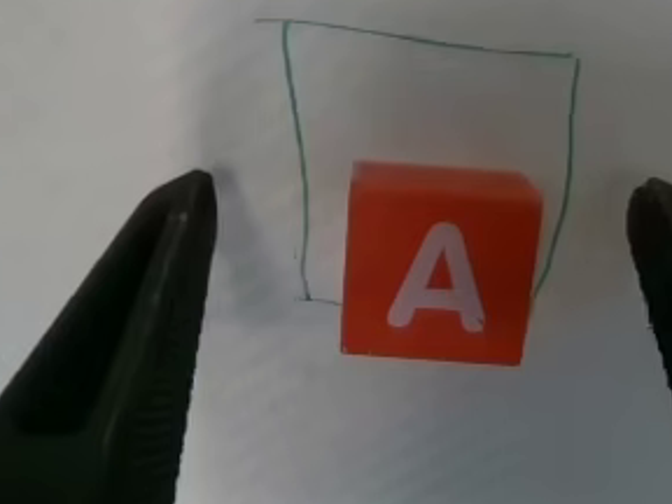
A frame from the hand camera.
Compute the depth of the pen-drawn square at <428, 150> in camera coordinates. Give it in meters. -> 0.127 m
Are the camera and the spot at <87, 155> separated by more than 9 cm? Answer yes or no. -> Yes
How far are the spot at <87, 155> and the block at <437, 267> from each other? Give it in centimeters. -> 6.4 cm
